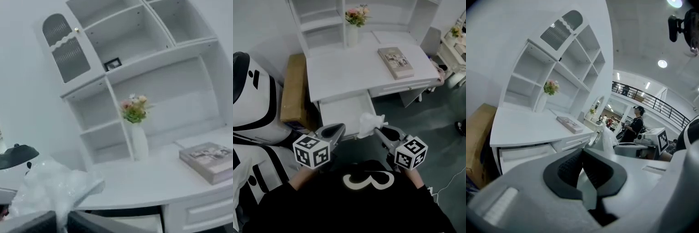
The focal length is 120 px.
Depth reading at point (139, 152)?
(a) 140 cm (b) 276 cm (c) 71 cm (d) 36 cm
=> c
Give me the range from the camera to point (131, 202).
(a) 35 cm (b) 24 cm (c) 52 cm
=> a
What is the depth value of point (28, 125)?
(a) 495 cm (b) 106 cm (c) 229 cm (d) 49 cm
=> b
